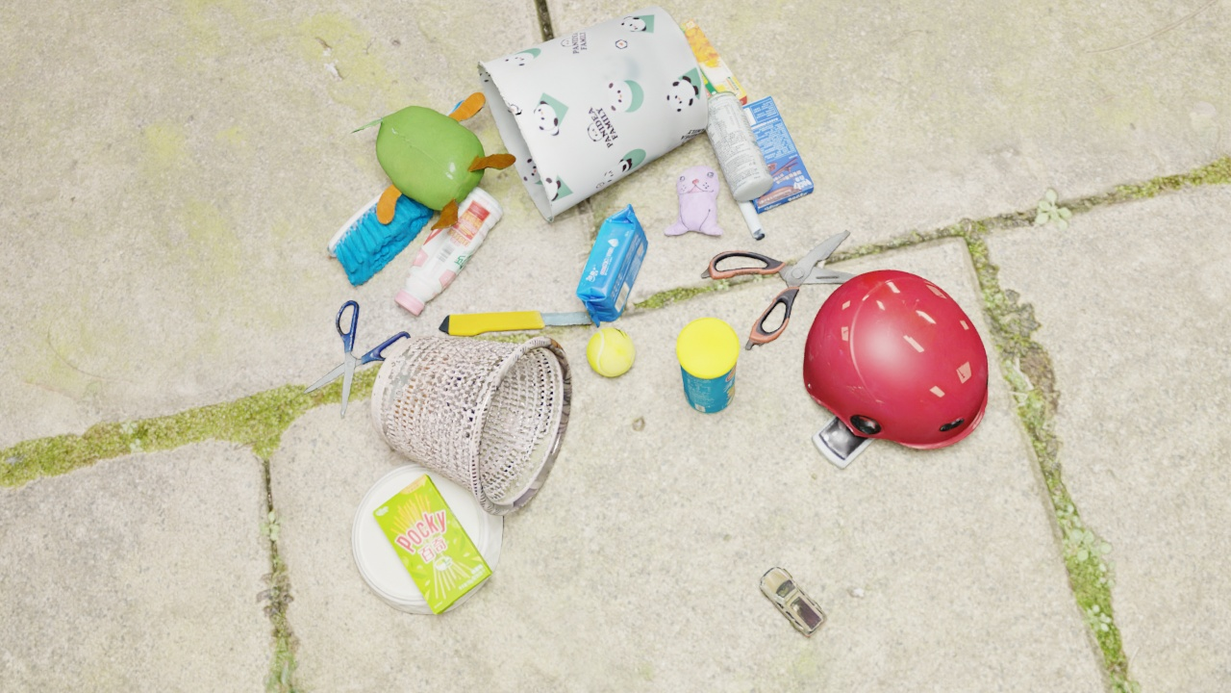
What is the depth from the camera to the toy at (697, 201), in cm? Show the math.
Edge pixels: (703, 165), (703, 234)
Real size parallel to the image plane ≈ 9.6 cm
Size in the image = 234 − 165 = 69 px
Focal length ≈ 880 px
Depth = focal length × real size ÷ size in the image = 880 × 9.6 ÷ 69 = 122.4 cm
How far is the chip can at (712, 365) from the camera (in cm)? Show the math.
Edge pixels: (707, 317), (707, 413)
Real size parallel to the image plane ≈ 11.7 cm
Size in the image = 413 − 317 = 96 px
Depth = focal length × real size ÷ size in the image = 880 × 11.7 ÷ 96 = 107.2 cm
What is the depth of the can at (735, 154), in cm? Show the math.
Edge pixels: (713, 94), (755, 198)
Real size parallel to the image plane ≈ 15.4 cm
Size in the image = √((755 − 713)² + (198 − 94)²) = 112 px
Depth = focal length × real size ÷ size in the image = 880 × 15.4 ÷ 112 = 121.0 cm
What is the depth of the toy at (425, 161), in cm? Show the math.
Edge pixels: (381, 196), (515, 161)
Real size parallel to the image plane ≈ 18.9 cm
Size in the image = √((515 − 381)² + (196 − 161)²) = 138 px
Depth = focal length × real size ÷ size in the image = 880 × 18.9 ÷ 138 = 120.5 cm
